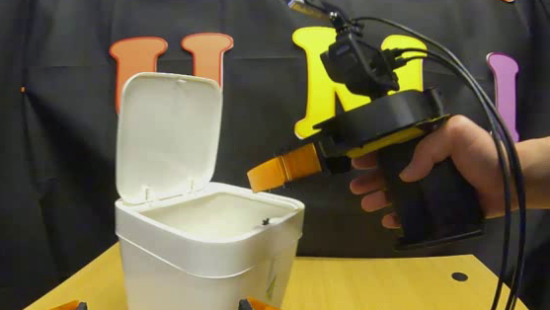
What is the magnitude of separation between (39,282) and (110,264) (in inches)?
13.66

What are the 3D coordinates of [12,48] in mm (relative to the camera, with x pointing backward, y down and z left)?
(-580, -351, 658)

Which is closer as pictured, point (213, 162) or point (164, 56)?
point (213, 162)

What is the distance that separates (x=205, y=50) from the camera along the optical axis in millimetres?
686

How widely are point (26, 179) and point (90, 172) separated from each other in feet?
0.650

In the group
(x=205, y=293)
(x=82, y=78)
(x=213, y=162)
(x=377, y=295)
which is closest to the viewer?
(x=205, y=293)

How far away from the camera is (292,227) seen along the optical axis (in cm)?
36.6

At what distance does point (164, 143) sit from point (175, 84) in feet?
0.296

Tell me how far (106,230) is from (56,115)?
384 mm

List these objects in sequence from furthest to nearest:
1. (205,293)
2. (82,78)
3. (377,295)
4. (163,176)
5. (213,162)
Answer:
(82,78)
(377,295)
(213,162)
(163,176)
(205,293)

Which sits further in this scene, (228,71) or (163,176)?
(228,71)

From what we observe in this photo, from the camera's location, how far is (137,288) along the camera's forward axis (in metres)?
0.320

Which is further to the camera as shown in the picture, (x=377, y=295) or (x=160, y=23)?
(x=160, y=23)

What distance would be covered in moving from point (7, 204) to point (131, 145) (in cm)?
59.5

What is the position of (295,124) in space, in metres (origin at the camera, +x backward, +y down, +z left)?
(-0.696, -0.074, -0.048)

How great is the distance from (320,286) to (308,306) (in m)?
0.082

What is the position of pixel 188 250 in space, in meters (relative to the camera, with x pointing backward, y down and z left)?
(-0.263, 0.097, 0.074)

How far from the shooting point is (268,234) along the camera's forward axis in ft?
1.021

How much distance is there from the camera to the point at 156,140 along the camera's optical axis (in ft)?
1.253

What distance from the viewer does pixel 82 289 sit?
0.486m

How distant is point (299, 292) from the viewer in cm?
59.3

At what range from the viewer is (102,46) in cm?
67.9

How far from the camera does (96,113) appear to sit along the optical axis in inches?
26.86
